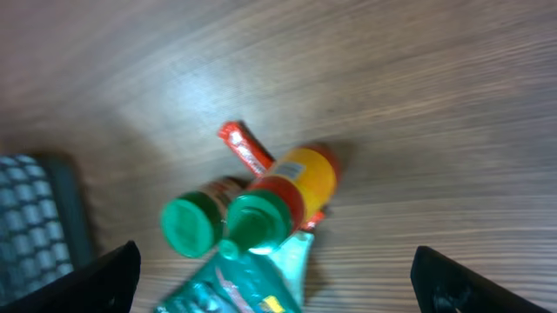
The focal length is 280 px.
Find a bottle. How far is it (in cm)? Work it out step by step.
Pixel: (285, 196)
Edge pixels: (256, 180), (298, 227)
Size in pixels = sqrt((298 - 256)^2 + (227 - 180)^2) = 63 px
True size ≈ 4.1 cm
Distance from the camera = focal length * true size / size in pixels = 280 * 4.1 / 63 = 18.2 cm
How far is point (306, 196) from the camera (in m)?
0.200
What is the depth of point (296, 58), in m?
0.296
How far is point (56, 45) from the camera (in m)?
0.424
